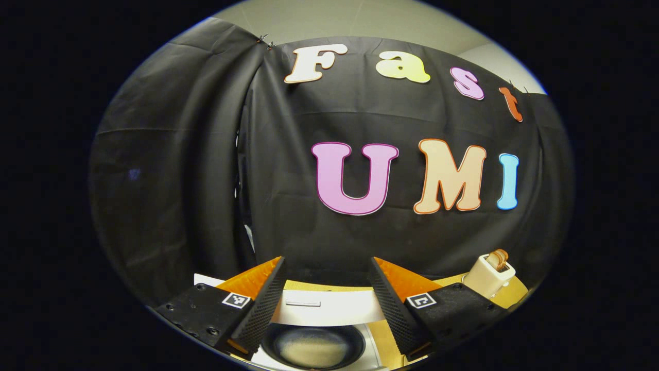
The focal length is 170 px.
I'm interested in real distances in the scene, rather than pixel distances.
how far is it the point at (x=386, y=298) to the point at (x=398, y=78)
Round it.
Looks like 71 cm.
Report the depth value at the point at (x=450, y=211). Round it.
Close to 48 cm.
Any idea how far the point at (x=450, y=211) is from the point at (x=341, y=208)? Round it.
That's roughly 41 cm.
What is the distance between the camera and the point at (x=418, y=96)? Round it.
Roughly 46 cm from the viewpoint.
